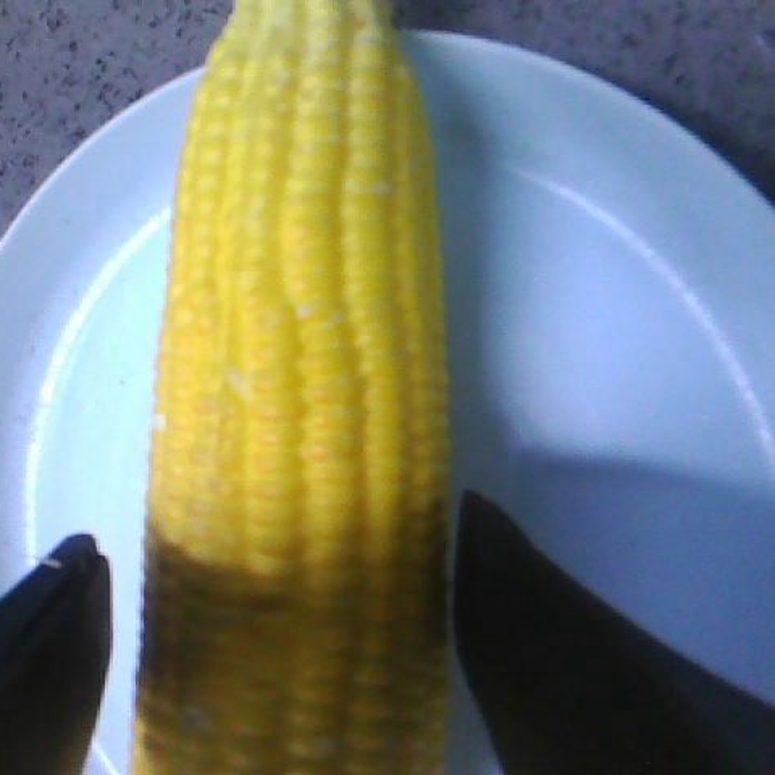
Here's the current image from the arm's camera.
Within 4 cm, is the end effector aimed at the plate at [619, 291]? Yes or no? No.
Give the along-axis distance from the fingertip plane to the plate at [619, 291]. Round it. About 1 in.
